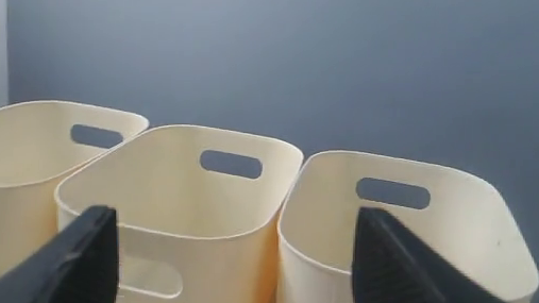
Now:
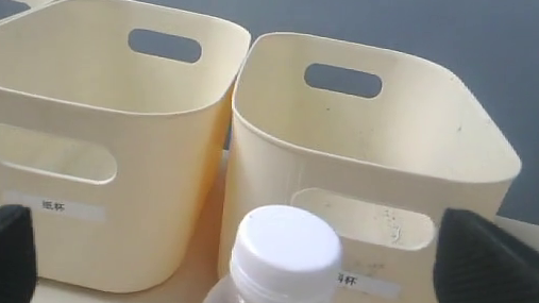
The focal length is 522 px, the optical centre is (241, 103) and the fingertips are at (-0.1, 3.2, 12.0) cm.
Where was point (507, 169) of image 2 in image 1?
[529, 285]
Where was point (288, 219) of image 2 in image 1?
out of view
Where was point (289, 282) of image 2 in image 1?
out of view
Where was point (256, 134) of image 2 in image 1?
[297, 256]
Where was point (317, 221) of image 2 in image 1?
out of view
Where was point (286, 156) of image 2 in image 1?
[322, 277]
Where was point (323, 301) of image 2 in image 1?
out of view
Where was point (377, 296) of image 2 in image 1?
out of view
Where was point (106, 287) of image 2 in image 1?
out of view
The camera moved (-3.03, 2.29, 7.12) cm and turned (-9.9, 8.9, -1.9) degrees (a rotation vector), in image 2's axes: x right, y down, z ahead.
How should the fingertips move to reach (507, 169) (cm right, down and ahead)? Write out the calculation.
Same point in image 1: (529, 285)
Lens distortion: small
Without the rotation = (529, 285) rotated by (9.9, -8.9, 1.9) degrees = (417, 187)
Disparity in x = 417 - 507 = -90 px
Pixels from centre = 417 - 241 = 176 px
Depth = (focal length * move right - pixels from centre * move ahead) / disparity = (522 * (-3.03) - 176 * 7.12) / (-90) = (-1581.66 - 1253.12) / (-90) = -2834.78 / (-90) = 31.5 cm
Right of the camera: about 15.9 cm
Down from the camera: about 4.0 cm
Offset = (right, down, depth) - fingertips = (15.9, 4.0, 31.5) - (-0.1, 3.2, 12.0) = (16.0, 0.8, 19.5) cm
Between the fingers? no
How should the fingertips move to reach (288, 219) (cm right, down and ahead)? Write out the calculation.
Same point in image 1: out of view, so can't triangulate
Depth: about 20.1 cm
Right of the camera = (x - centre x) * depth / focal length = (288 - 241) * 20.1 / 522 = 1.8 cm
Down from the camera = (y - centre y) * depth / focal length = (219 - 103) * 20.1 / 522 = 4.5 cm
Offset = (right, down, depth) - fingertips = (1.8, 4.5, 20.1) - (-0.1, 3.2, 12.0) = (1.9, 1.3, 8.1) cm
Between the fingers? no
